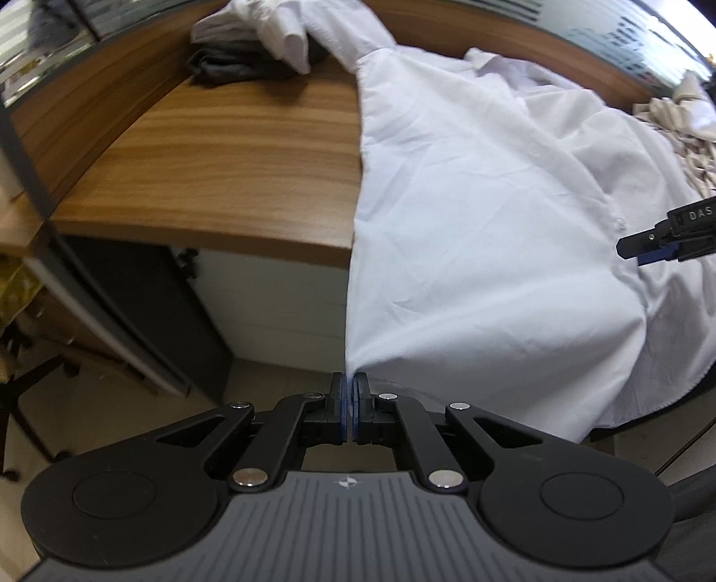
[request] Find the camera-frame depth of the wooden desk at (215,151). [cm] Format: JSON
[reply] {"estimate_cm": 31.3}
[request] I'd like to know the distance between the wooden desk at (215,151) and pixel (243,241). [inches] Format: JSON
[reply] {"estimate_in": 5.4}
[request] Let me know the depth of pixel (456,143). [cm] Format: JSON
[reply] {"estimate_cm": 25.3}
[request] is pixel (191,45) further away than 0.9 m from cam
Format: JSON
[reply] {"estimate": false}
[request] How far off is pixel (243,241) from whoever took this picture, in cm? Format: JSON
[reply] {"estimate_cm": 25.8}
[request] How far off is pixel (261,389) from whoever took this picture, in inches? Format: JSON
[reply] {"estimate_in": 36.4}
